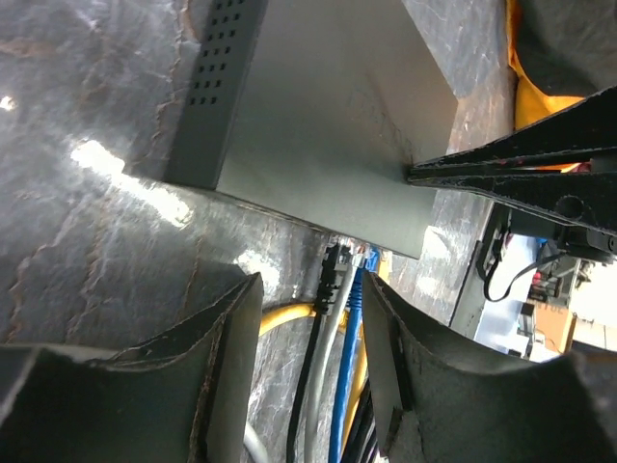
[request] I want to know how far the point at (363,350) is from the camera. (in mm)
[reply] 209
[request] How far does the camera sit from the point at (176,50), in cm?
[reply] 10.9
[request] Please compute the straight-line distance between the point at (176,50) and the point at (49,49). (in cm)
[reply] 3.3
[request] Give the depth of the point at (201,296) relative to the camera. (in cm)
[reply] 13.4
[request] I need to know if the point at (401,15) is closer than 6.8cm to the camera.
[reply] No
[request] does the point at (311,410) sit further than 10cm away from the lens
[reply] Yes
